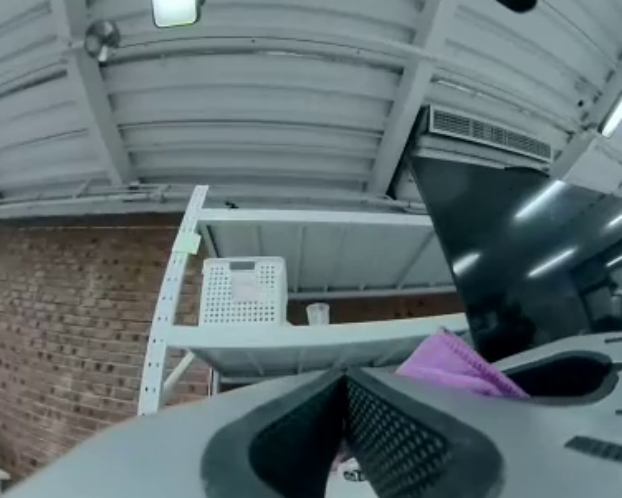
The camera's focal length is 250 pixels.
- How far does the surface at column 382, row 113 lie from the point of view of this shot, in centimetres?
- ~157.3 cm
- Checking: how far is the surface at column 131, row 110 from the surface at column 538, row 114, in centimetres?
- ~314.7 cm
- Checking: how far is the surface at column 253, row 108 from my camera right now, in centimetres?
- ~156.5 cm
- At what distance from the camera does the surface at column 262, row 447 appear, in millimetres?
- ~66 mm
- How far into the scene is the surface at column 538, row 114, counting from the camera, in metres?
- ~1.387 m
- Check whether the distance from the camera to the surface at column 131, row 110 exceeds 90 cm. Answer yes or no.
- Yes
